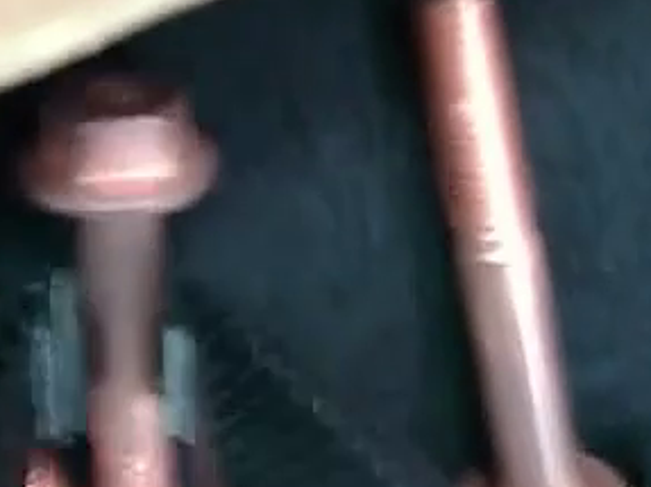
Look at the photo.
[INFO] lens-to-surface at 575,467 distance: 5.6 in.
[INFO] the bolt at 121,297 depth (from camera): 4.7 in.
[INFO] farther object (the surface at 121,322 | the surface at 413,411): The surface at 413,411.
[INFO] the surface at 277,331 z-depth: 5.4 in.
